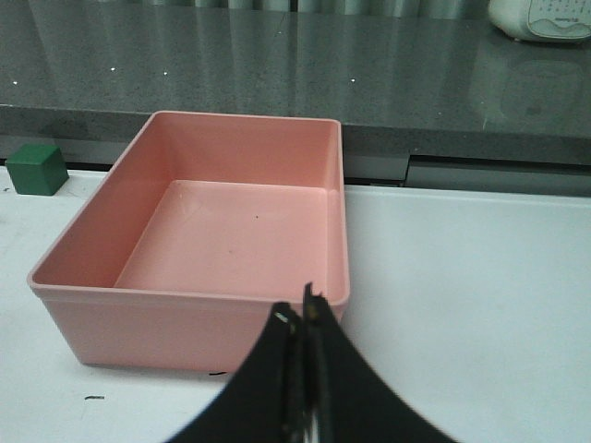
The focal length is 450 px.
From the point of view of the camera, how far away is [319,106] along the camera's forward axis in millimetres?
639

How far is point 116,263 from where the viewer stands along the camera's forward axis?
47.4 centimetres

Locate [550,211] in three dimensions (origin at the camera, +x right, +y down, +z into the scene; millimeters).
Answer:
(340, 1, 604)

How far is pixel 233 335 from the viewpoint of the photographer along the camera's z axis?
14.04 inches

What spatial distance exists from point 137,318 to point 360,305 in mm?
218

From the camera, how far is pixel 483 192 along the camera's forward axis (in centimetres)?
63.7

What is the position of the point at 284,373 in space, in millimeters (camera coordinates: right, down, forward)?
(-1, 29, 81)

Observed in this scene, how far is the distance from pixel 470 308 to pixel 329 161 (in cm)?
25.2

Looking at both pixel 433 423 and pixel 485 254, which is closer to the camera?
pixel 433 423

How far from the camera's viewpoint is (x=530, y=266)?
51.6 centimetres

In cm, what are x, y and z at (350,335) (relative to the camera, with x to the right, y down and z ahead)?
(5.5, 11.8, 43.1)

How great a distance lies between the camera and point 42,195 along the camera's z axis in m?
0.602

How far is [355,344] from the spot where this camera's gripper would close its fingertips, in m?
0.324

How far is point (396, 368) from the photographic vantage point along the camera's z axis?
1.322 ft

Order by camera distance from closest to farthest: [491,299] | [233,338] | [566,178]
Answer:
[233,338], [491,299], [566,178]

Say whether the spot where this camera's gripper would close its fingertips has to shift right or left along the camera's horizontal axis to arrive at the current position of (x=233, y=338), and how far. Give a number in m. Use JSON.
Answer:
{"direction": "left", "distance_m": 0.050}

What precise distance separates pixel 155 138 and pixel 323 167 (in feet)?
0.719

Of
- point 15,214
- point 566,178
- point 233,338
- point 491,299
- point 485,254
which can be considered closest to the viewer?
point 233,338

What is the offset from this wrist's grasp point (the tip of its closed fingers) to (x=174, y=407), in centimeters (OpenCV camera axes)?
(-9.7, 12.6, 25.1)

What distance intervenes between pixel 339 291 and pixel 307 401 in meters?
0.261

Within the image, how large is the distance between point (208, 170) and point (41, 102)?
0.238 m

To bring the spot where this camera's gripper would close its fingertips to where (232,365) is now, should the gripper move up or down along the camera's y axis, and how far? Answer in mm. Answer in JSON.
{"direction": "down", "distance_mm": 98}

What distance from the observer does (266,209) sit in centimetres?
58.6

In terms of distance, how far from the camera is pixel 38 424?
1.160 ft

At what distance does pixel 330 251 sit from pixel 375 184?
19.9 cm

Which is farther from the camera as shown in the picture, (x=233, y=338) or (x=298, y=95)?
(x=298, y=95)

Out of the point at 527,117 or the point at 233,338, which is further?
the point at 527,117
